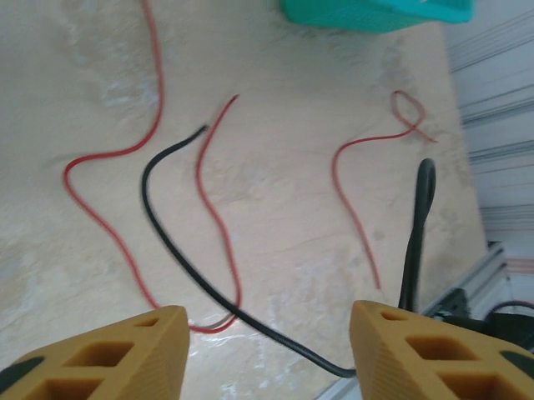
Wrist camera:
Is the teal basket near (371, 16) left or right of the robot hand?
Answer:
right
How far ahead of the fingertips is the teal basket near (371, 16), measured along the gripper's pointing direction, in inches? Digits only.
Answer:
12.9
